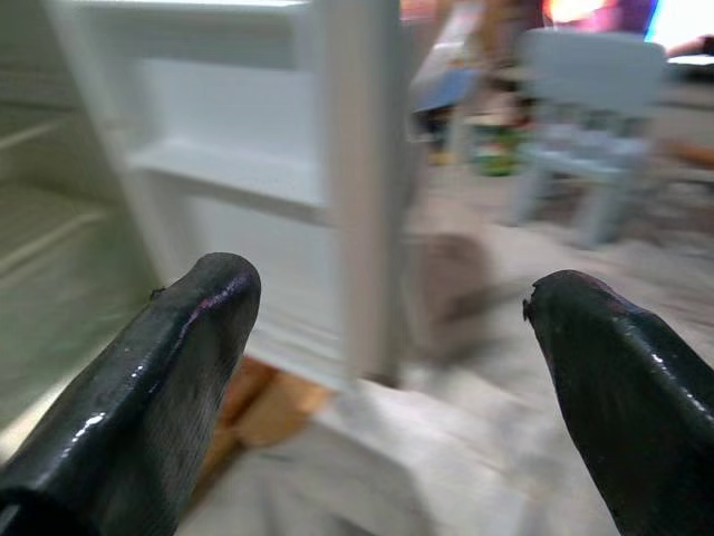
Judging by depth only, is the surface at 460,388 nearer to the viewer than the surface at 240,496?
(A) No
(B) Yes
A

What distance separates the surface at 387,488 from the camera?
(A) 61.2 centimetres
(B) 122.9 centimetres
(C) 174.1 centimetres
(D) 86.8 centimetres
D

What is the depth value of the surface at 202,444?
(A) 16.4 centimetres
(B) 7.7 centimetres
B

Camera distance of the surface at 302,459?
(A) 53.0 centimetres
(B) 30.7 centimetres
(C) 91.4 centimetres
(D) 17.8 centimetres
C

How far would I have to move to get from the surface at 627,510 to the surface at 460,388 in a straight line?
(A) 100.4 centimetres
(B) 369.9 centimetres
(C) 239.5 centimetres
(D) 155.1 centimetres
A

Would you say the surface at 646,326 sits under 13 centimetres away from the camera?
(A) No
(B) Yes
B

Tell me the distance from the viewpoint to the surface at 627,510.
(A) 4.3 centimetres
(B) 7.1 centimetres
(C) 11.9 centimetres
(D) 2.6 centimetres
B

